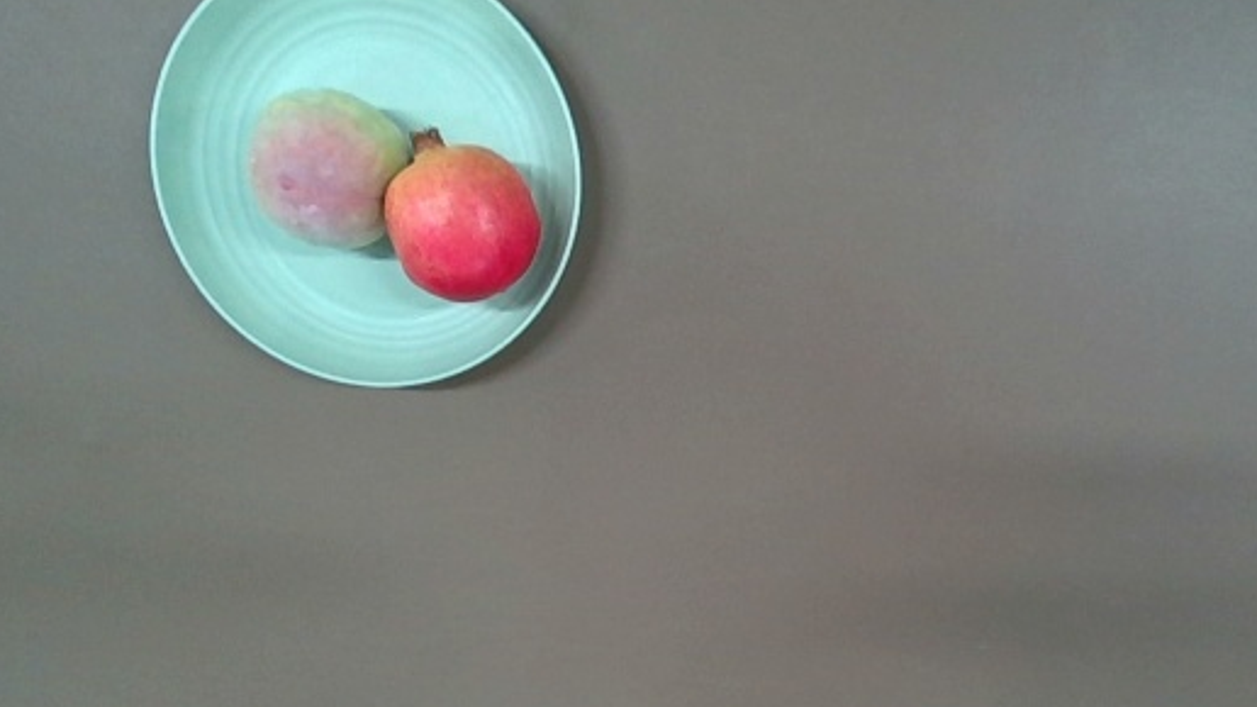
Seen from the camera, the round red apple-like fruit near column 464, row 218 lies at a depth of 45.8 centimetres.
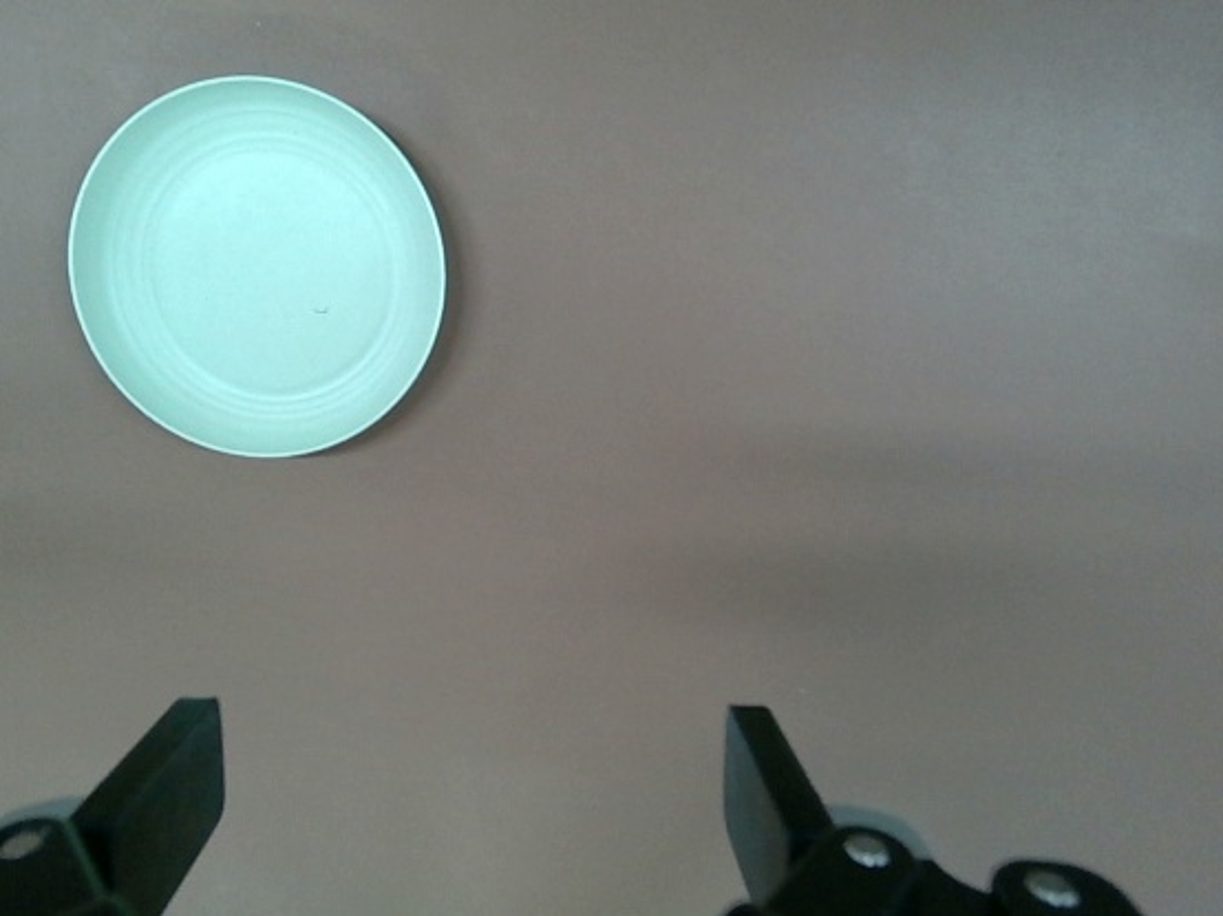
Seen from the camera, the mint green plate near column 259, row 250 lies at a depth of 53.1 centimetres.
